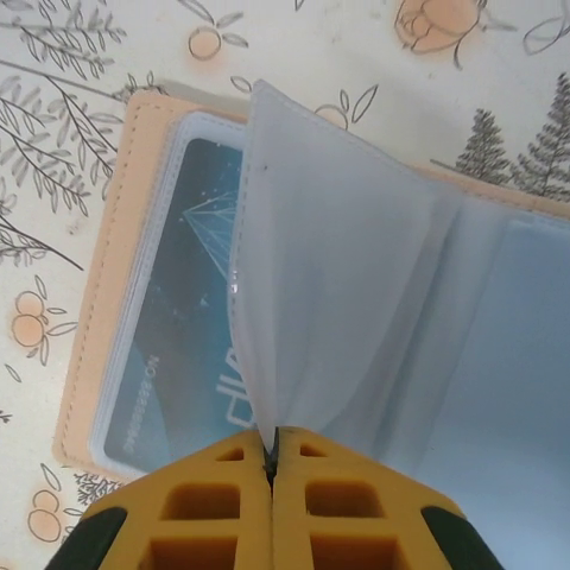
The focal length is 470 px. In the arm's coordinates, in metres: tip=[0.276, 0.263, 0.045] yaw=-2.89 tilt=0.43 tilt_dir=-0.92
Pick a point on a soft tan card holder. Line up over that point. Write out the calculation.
Soft tan card holder: at (102, 285)
Where the gripper would land: (287, 418)
Error right in the picture ≈ -0.054 m
Error up in the picture ≈ 0.031 m
Picture right, in the arm's axes = (cos(yaw), sin(yaw)) = (cos(-2.89), sin(-2.89)) = (-0.969, -0.249)
Picture up, in the arm's axes = (-sin(yaw), cos(yaw)) = (0.249, -0.969)
Move = error right × picture right + error up × picture up = -0.054 × (-0.969, -0.249) + 0.031 × (0.249, -0.969) = (0.060, -0.017) m
New position = tip + move = (0.276, 0.263) + (0.060, -0.017) = (0.336, 0.246) m
Distance to move = √(0.060² + (-0.017)²) = 0.062 m
Lined up before the move (within 0.02 m)? 0.062 ≥ 0.02, so no
